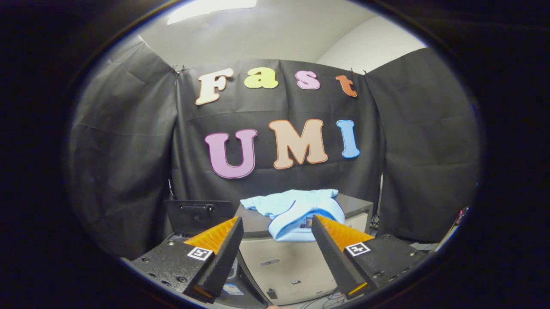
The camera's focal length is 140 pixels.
Between the point at (198, 231) and the point at (336, 80), the one lying at greater depth is the point at (336, 80).
Between the point at (365, 86) and the point at (163, 115), the one lying at greater depth is the point at (365, 86).
The estimated depth of the point at (192, 94) from the camera is 0.733 m.
The point at (329, 119) is at a depth of 0.856 m.
